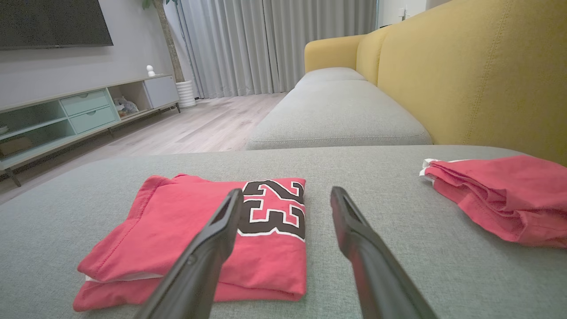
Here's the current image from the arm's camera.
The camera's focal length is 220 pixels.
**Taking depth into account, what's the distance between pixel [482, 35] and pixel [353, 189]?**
The distance is about 48.0 centimeters.

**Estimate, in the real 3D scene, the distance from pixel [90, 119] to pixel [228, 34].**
My estimate is 239.5 centimeters.

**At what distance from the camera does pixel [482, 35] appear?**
About 43.9 centimeters.

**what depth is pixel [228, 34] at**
About 329.9 centimeters.

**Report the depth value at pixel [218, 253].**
It's 7.8 centimeters away.

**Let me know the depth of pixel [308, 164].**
It's about 37.1 centimeters away.

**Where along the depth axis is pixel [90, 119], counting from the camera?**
The depth is 180.8 centimeters.

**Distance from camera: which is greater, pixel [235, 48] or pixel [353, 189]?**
Pixel [235, 48] lies farther out.

